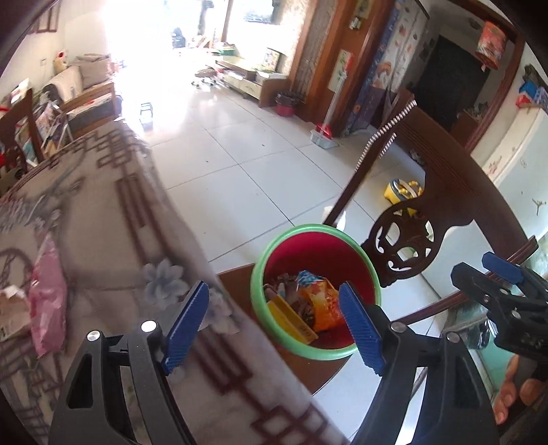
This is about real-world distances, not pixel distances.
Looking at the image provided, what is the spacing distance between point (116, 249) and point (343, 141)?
7.433 ft

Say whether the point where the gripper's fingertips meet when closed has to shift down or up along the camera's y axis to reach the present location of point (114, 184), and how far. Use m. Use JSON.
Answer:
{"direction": "up", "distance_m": 0.114}

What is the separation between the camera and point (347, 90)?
1518mm

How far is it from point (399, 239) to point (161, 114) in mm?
2388

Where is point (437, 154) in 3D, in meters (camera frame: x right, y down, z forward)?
(0.312, -0.146, 0.294)

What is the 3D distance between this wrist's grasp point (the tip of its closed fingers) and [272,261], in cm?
26.7

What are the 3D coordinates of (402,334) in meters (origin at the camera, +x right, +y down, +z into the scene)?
(0.050, 0.040, 0.063)

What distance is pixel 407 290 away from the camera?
45.56 inches

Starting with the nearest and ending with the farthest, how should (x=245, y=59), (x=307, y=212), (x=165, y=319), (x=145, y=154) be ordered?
1. (x=165, y=319)
2. (x=145, y=154)
3. (x=307, y=212)
4. (x=245, y=59)

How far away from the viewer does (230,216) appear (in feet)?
3.930

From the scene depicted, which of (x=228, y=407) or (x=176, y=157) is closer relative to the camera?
(x=228, y=407)

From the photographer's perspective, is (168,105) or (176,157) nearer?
(176,157)

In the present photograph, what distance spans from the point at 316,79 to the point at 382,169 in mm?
1156

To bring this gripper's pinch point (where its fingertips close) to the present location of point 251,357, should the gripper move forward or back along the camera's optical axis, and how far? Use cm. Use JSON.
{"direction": "forward", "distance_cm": 6.2}

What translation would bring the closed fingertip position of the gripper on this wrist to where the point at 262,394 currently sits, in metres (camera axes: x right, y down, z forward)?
(-0.011, 0.133, 0.038)

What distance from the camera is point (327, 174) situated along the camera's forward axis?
1.629 meters

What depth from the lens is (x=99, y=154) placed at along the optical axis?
12.18 inches

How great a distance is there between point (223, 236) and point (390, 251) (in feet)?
2.856

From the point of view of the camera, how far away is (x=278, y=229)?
48.16 inches

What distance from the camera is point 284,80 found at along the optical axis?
1977mm

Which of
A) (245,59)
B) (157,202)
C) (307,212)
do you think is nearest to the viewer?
(157,202)

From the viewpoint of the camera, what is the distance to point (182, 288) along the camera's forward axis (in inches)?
8.56

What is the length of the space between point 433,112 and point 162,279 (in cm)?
377.4

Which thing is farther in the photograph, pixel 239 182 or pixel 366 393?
pixel 239 182

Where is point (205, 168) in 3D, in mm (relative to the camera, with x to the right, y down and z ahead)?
(-486, -444, 1393)

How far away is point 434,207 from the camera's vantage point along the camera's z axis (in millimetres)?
329

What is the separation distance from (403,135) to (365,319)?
15.99 inches
